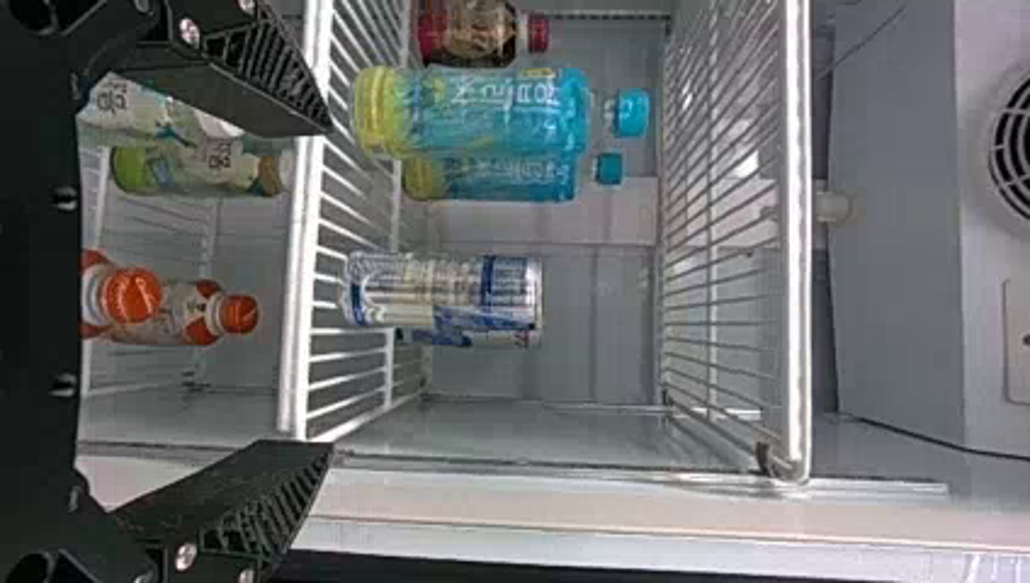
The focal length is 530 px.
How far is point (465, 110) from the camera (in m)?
0.357
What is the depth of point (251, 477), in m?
0.144
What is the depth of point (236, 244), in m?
0.653
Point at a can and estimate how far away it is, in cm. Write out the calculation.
Position in the image: (438, 292)
Edges: (343, 289), (540, 294)
Size in pixels = sqrt((540 - 343)**2 + (294 - 289)**2) = 197 px
Real size ~ 13.1 cm
Depth = focal length * real size / size in pixels = 530 * 13.1 / 197 = 35.2 cm
